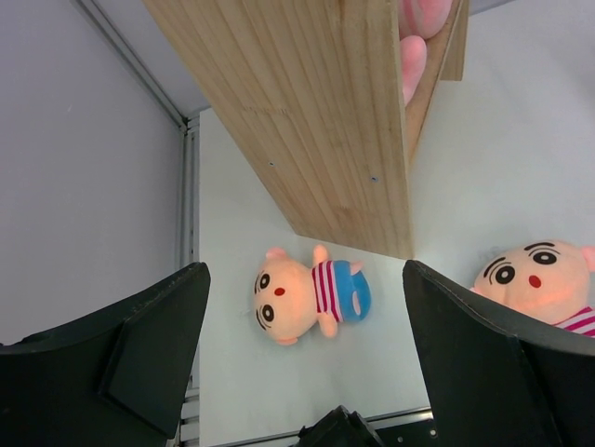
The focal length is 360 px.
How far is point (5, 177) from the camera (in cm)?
43.0
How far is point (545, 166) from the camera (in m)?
0.558
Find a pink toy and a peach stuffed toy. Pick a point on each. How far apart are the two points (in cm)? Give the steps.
Pink toy: pixel (422, 18), depth ≈ 40.1 cm
Peach stuffed toy: pixel (296, 295), depth ≈ 48.4 cm
Difference across the image ≈ 35.4 cm
Depth difference = 48.4 - 40.1 = 8.3 cm
Distance = sqrt(difference across the image^2 + depth difference^2) = sqrt(35.4^2 + 8.3^2) = 36.4 cm
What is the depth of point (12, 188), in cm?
43.5
